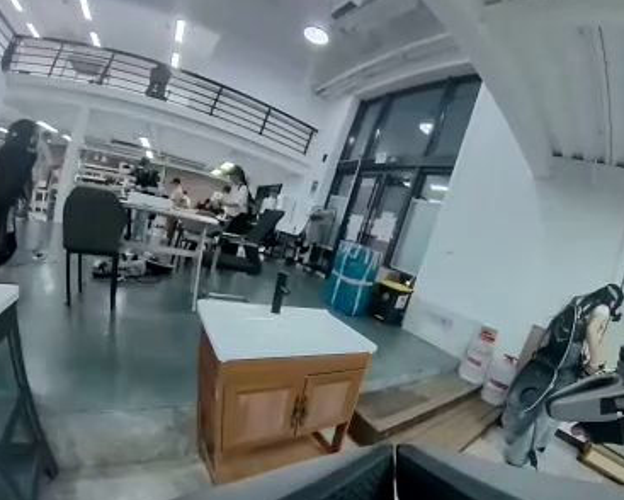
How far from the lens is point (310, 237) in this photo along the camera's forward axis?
6112 mm

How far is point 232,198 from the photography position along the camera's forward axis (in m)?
4.31

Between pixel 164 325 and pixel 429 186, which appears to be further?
pixel 429 186

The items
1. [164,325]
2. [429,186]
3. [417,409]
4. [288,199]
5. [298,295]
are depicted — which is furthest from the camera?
[288,199]

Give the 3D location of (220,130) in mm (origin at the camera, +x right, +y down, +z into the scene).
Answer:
(-2178, -2793, 6189)

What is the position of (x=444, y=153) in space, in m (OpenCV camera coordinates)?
(2.082, -1.721, 3.980)

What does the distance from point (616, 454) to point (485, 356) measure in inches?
66.48

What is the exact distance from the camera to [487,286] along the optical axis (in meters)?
2.51

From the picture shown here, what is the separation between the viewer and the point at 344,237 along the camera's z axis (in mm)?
5548

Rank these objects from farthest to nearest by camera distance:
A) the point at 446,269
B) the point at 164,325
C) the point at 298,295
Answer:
the point at 298,295
the point at 446,269
the point at 164,325

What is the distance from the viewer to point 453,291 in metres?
2.85

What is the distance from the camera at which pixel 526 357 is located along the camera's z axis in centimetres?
178.8

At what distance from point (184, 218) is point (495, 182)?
334.7cm

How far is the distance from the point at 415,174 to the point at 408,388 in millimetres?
3683

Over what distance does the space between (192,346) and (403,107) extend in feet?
18.92

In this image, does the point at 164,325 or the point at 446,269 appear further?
the point at 446,269

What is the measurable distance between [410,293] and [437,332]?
0.69 metres

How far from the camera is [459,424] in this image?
4.585 ft

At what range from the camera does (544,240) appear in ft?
6.86

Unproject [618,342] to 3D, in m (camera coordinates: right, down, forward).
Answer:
(2.880, 0.692, 1.234)

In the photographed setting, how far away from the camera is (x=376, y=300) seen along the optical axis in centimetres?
333.4

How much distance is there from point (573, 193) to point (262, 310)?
3.20 m

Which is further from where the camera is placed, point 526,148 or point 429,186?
point 429,186
